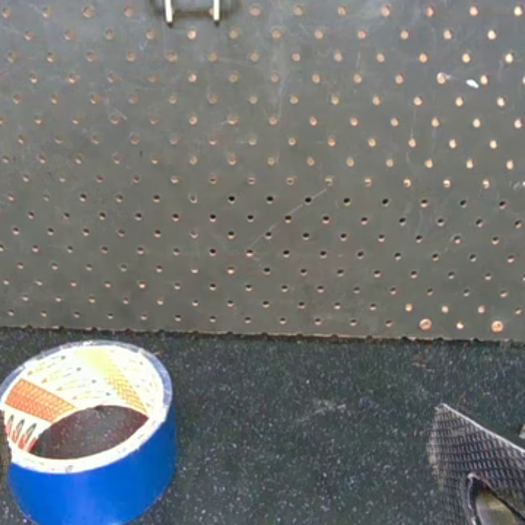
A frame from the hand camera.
need to line up on the blue tape roll at [89, 429], how much each way
Reply in plain English. -> Aligning the claw with the blue tape roll at [89, 429] in the gripper's own frame takes 3.2 inches to the left and 5.8 inches down.
Tell me the along-axis distance from the gripper's tips to the blue tape roll at [89, 429]. Reply in plain English. -> The approach-axis offset between the TCP and the blue tape roll at [89, 429] is 5.1 inches.
